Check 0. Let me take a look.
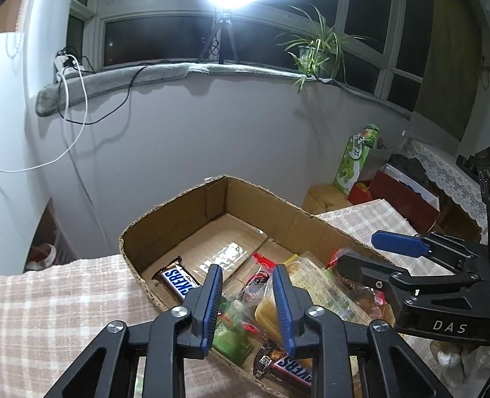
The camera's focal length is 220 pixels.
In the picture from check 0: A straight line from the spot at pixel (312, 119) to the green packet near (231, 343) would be 70 centimeters long.
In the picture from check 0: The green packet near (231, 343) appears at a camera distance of 15 centimeters.
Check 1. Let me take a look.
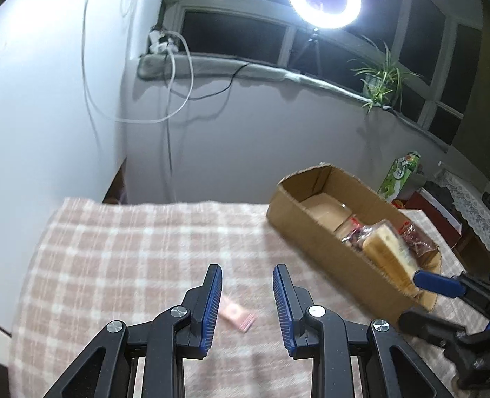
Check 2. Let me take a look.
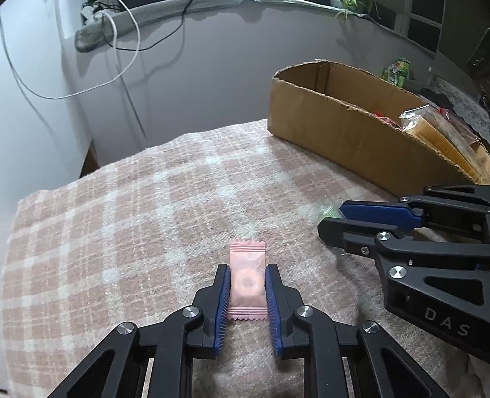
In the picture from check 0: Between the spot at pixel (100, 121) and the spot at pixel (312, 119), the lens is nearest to the spot at pixel (100, 121).
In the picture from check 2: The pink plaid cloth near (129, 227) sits 14 centimeters from the camera.
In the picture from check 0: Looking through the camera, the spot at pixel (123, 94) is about 42 centimeters away.
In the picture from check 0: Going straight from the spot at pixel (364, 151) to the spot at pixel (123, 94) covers 82 centimeters.
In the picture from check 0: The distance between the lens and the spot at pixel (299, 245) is 25 centimeters.
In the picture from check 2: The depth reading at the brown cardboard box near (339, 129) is 15 centimeters.
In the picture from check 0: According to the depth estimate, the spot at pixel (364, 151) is 74 centimeters from the camera.
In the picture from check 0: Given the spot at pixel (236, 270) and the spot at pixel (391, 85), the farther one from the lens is the spot at pixel (391, 85).
